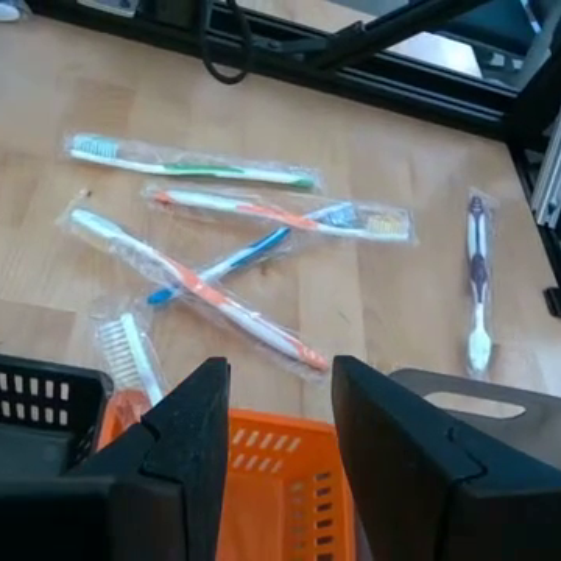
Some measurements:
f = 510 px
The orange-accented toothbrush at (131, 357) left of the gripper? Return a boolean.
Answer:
true
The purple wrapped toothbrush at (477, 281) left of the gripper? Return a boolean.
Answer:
false
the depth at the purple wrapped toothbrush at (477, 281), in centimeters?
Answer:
38.2 centimeters
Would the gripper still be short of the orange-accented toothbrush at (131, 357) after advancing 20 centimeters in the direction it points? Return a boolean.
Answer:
false
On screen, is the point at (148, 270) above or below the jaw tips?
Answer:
above
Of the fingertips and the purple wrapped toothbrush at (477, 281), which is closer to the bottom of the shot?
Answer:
the fingertips
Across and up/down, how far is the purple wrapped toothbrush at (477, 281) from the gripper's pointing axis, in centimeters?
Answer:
17.6 centimeters right and 7.2 centimeters down
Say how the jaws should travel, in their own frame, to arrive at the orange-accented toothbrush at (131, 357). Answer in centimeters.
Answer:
5.2 centimeters left, 4.5 centimeters down and 9.2 centimeters forward
